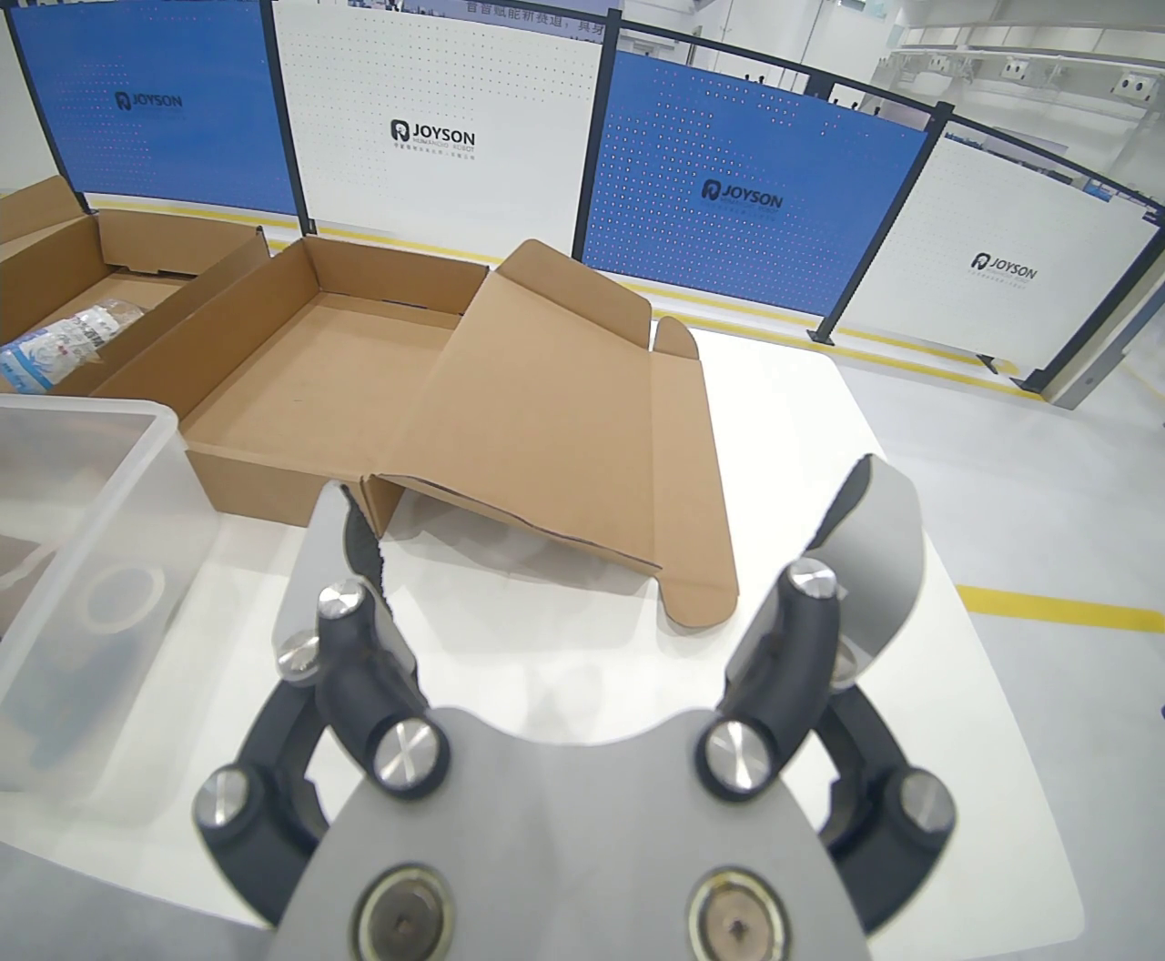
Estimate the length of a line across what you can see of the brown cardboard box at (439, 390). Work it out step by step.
Real span: about 47.9 cm
Edge pixels: (178, 325), (715, 459)
Span in pixels = sqrt((715 - 178)^2 + (459 - 325)^2) = 553 px
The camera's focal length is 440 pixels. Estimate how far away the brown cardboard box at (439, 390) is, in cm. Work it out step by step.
Distance from the camera = focal length * real span / span in pixels = 440 * 47.9 / 553 = 38.1 cm
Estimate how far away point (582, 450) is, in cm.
35.7
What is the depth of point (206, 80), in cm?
186.2
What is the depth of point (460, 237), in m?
2.37
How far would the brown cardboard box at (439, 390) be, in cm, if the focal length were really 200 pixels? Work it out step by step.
Distance from the camera = focal length * real span / span in pixels = 200 * 47.9 / 553 = 17.3 cm
